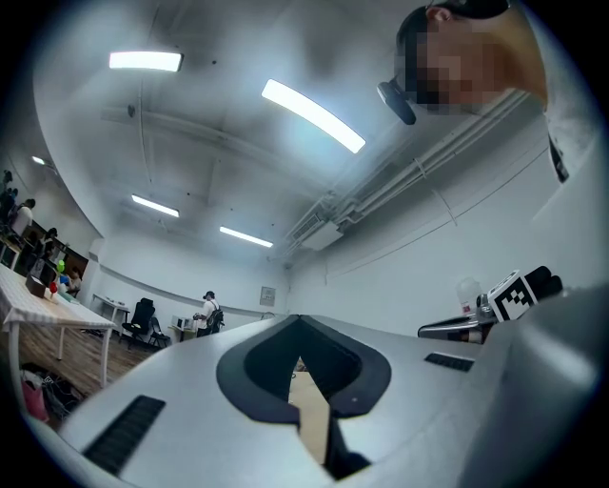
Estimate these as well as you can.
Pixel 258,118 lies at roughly 1.67 metres from the camera.
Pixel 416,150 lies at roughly 1.89 metres from the camera.
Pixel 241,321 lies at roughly 3.55 metres from the camera.
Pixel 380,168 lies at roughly 2.03 metres from the camera.
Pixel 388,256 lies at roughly 2.19 metres from the camera.
